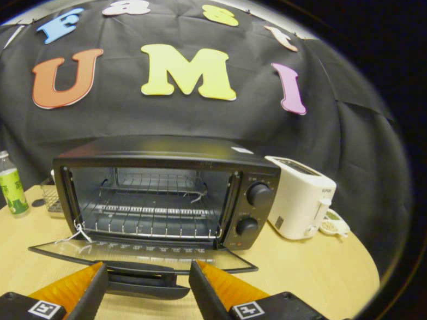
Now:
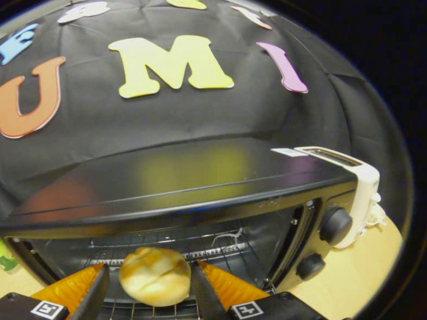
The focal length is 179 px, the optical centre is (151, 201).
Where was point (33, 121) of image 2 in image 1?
[65, 98]
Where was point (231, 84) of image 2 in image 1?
[233, 97]
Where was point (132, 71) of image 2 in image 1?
[155, 73]
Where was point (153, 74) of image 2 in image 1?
[171, 79]
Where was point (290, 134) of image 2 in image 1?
[276, 148]
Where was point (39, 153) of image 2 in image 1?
[64, 125]
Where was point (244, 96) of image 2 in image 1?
[242, 109]
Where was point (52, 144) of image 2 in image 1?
[77, 119]
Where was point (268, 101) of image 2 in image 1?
[262, 116]
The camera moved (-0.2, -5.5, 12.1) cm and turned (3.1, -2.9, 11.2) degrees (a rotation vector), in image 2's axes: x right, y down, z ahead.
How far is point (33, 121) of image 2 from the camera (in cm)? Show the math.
Same point in image 1: (65, 98)
Lens distortion: too large to triangulate
Depth ≈ 39.6 cm
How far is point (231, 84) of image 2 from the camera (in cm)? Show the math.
Same point in image 1: (233, 97)
Lens distortion: too large to triangulate
Depth ≈ 37.0 cm
